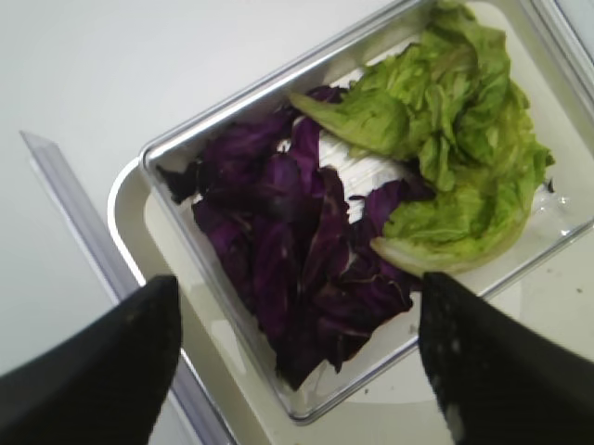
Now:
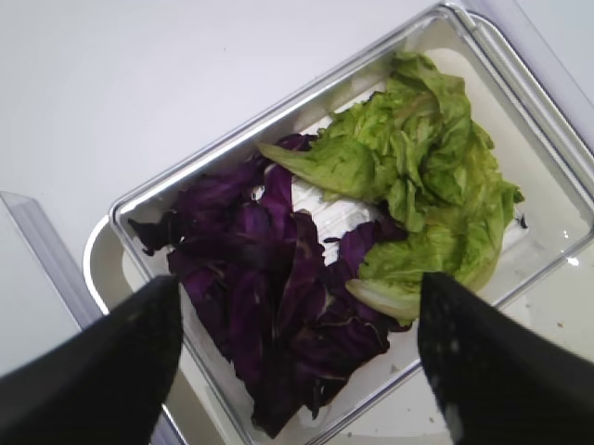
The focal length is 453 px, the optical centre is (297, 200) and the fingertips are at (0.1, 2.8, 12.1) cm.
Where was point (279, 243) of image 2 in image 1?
[307, 197]
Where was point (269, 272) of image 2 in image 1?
[296, 226]
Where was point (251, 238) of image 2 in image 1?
[280, 190]
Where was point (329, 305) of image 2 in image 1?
[352, 263]
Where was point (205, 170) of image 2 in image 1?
[235, 117]
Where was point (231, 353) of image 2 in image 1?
[255, 306]
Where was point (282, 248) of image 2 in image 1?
[309, 203]
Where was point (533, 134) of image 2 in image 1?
[575, 95]
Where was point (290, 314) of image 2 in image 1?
[316, 269]
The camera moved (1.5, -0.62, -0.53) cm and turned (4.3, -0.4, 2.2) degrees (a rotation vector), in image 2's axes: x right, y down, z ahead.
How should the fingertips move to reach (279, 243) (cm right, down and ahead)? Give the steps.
Match in image 1: (307, 197)
Lens distortion: small
With the camera's turn undone = (307, 197) rotated by (-4.3, 0.4, -2.2) degrees = (311, 231)
Disparity in x = 311 - 279 = 32 px
Pixels from centre = 311 - 297 = 14 px
Depth = (focal length * move right - pixels from centre * move ahead) / disparity = (453 * 1.5 - 14 * (-0.53)) / 32 = (679.5 - (-7.42)) / 32 = 686.92 / 32 = 21.5 cm
Right of the camera = (x - centre x) * depth / focal length = (279 - 297) * 21.5 / 453 = -0.9 cm
Down from the camera = (y - centre y) * depth / focal length = (243 - 200) * 21.5 / 453 = 2.0 cm
From the fingertips = (right, down, depth) - fingertips = (-0.9, 2.0, 21.5) - (0.1, 2.8, 12.1) = (-1.0, -0.8, 9.4) cm
Between the fingers? no
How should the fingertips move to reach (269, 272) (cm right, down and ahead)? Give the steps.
Match in image 1: (296, 226)
Lens distortion: small
With the camera's turn undone = (296, 226) rotated by (-4.3, 0.4, -2.2) degrees = (301, 260)
Disparity in x = 301 - 269 = 32 px
Pixels from centre = 301 - 297 = 4 px
Depth = (focal length * move right - pixels from centre * move ahead) / disparity = (453 * 1.5 - 4 * (-0.53)) / 32 = (679.5 - (-2.12)) / 32 = 681.62 / 32 = 21.3 cm
Right of the camera = (x - centre x) * depth / focal length = (269 - 297) * 21.3 / 453 = -1.3 cm
Down from the camera = (y - centre y) * depth / focal length = (272 - 200) * 21.3 / 453 = 3.4 cm
From the fingertips = (right, down, depth) - fingertips = (-1.3, 3.4, 21.3) - (0.1, 2.8, 12.1) = (-1.4, 0.6, 9.2) cm
Between the fingers? no
